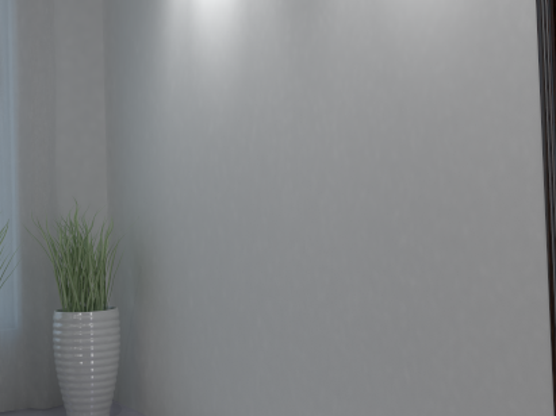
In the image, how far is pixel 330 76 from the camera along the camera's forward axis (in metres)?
5.01

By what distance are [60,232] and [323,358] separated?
2390 mm

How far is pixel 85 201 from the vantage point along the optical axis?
25.7 feet

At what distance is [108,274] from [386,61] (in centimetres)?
377

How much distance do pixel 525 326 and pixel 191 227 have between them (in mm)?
2948

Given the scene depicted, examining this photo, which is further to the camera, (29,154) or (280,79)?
(29,154)

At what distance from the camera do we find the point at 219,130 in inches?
241

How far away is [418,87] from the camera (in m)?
4.39

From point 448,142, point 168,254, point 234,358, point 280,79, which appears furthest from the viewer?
point 168,254

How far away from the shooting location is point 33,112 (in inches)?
298

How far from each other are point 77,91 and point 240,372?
264 centimetres

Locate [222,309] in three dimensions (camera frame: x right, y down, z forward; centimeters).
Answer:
(-28, 52, 617)

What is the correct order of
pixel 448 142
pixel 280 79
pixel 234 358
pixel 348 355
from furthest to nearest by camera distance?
pixel 234 358 → pixel 280 79 → pixel 348 355 → pixel 448 142

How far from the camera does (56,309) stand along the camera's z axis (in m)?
7.25

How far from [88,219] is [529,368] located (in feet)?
14.7

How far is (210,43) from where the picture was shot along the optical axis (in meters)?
6.19

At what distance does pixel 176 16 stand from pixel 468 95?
113 inches

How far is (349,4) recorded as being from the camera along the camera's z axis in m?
4.83

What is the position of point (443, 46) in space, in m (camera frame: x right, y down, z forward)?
(0.59, -0.58, 4.23)

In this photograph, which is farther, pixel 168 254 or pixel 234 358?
pixel 168 254

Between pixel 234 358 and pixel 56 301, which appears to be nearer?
pixel 234 358

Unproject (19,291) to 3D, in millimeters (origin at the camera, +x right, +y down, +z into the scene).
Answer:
(-1621, 517, 7621)

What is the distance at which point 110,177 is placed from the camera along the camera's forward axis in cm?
781
